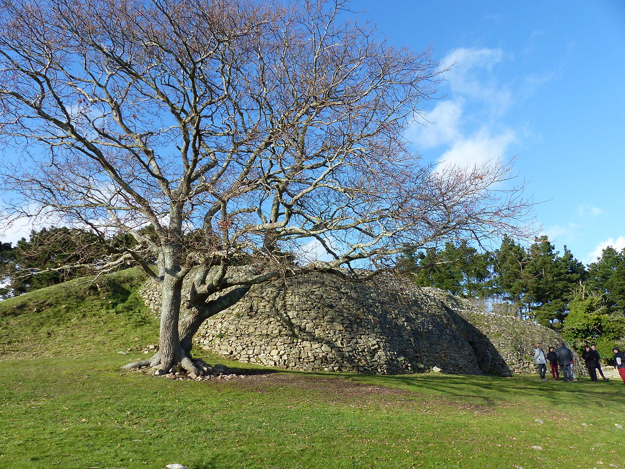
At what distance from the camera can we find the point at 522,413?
1206 cm

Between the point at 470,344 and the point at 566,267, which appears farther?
the point at 566,267

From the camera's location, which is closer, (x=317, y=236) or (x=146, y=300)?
(x=317, y=236)

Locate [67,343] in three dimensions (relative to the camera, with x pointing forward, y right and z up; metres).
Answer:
(18.69, -10.79, -4.80)

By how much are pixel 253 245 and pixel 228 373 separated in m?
5.77

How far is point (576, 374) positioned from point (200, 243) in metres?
29.6

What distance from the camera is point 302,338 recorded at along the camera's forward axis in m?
18.4

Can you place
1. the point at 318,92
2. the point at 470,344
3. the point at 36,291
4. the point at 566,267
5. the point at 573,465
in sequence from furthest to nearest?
the point at 566,267, the point at 470,344, the point at 36,291, the point at 318,92, the point at 573,465

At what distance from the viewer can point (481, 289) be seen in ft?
170

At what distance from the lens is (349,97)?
41.0 ft

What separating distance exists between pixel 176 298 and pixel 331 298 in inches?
355

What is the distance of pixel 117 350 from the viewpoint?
17.9 m

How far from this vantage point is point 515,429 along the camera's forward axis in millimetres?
9844

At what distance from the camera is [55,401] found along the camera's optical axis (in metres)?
9.59

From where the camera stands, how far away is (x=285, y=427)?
27.7 ft

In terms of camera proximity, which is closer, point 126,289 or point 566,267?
point 126,289

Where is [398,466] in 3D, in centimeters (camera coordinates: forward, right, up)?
(662, 134, -361)

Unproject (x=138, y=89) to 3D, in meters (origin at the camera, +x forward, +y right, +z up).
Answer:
(13.75, -5.63, 4.70)

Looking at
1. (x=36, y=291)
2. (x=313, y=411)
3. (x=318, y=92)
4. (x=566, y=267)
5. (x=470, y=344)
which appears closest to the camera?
(x=313, y=411)

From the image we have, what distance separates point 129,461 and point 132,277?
2154cm

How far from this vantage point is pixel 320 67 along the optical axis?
12797 millimetres

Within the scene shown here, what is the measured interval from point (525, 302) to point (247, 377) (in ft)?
160

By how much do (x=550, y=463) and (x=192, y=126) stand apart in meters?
12.4
